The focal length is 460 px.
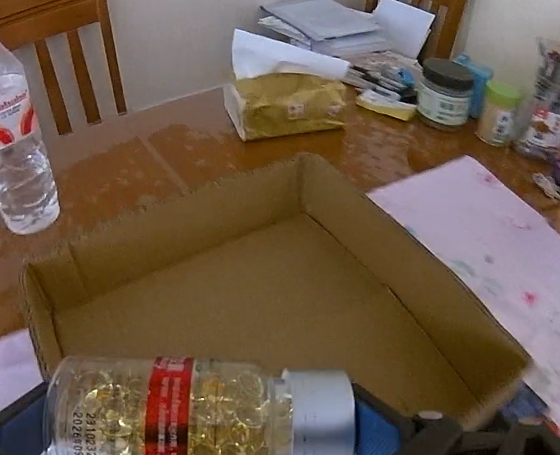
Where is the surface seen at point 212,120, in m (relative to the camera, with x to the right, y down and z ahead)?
(-0.084, -0.140, 0.583)

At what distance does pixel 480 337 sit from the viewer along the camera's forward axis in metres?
0.28

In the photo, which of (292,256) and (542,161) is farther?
(542,161)

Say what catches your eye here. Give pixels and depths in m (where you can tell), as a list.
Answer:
- clear capsule bottle [182,424]
- open cardboard box [269,285]: 0.364 m
- water bottle [8,123]
- tissue pack [287,105]: 0.524 m

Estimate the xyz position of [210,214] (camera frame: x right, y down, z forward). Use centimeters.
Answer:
(-5.6, -1.1, 36.8)

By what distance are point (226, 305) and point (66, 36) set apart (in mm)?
975

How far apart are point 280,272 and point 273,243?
0.112 feet

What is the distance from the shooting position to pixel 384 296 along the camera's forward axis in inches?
13.74

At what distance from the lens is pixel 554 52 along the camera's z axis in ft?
1.60

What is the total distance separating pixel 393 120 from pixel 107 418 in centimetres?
56.4

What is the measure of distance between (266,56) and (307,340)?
32.1 centimetres

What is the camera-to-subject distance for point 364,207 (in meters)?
0.35

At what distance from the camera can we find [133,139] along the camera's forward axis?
54.6cm

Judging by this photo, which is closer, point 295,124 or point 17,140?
point 17,140

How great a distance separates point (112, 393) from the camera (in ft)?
0.38

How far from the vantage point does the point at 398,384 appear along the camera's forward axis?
11.66 inches

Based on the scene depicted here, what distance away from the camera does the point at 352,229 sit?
1.225 ft

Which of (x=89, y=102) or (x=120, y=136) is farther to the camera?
(x=89, y=102)
